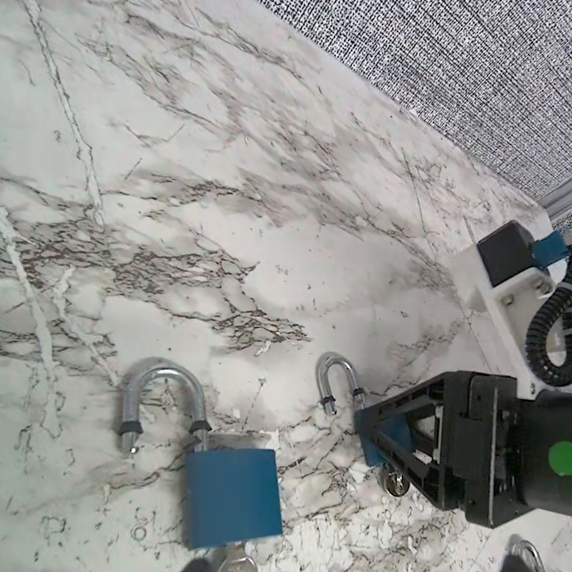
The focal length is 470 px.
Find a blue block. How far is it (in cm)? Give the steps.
Position in the image: (232, 477)
Edges: (188, 500), (278, 492)
Size in the image = √((278 - 188)² + (500 - 492)²) = 90 px
Actual size ≈ 4.3 cm
Distance from the camera = focal length × actual size / size in the image = 470 × 4.3 / 90 = 22.5 cm
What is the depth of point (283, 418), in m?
0.273
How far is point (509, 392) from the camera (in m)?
0.231
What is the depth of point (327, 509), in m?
0.269
